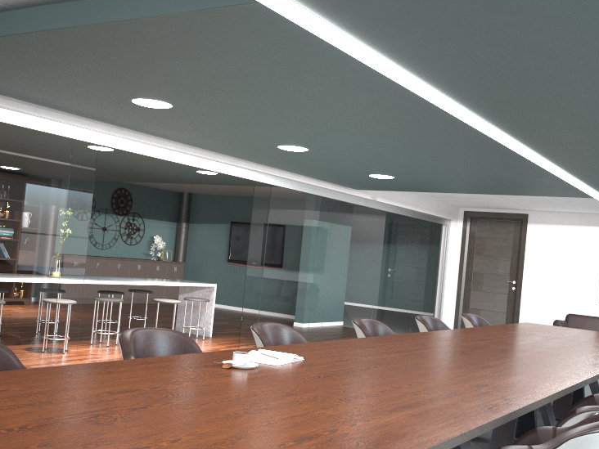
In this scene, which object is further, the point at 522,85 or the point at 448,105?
the point at 448,105

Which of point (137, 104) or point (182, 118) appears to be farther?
point (182, 118)

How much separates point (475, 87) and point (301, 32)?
990 mm

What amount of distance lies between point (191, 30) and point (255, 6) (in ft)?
1.50

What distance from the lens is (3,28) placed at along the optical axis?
333 cm

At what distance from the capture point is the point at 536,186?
6777 millimetres

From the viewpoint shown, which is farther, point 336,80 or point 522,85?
point 336,80

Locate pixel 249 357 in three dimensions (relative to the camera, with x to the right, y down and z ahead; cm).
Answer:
(-21, 57, 308)

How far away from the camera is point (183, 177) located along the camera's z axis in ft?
30.6

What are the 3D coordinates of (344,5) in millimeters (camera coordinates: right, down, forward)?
(154, -742, 2470)

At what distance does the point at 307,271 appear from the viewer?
821 cm

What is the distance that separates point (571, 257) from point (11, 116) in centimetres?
839

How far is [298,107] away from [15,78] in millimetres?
1630

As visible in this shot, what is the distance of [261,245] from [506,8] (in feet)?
17.4

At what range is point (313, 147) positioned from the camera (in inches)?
226

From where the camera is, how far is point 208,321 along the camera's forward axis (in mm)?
9506

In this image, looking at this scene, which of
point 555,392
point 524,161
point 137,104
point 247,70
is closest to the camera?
point 555,392

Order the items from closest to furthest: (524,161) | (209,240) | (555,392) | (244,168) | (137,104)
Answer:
(555,392), (137,104), (524,161), (244,168), (209,240)

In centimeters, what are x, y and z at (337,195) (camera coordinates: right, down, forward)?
(45, -35, 864)

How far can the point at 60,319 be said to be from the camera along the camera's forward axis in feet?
17.8

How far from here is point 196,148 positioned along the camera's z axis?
6425 millimetres

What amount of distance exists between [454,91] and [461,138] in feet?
4.17

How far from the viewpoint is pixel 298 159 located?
651cm
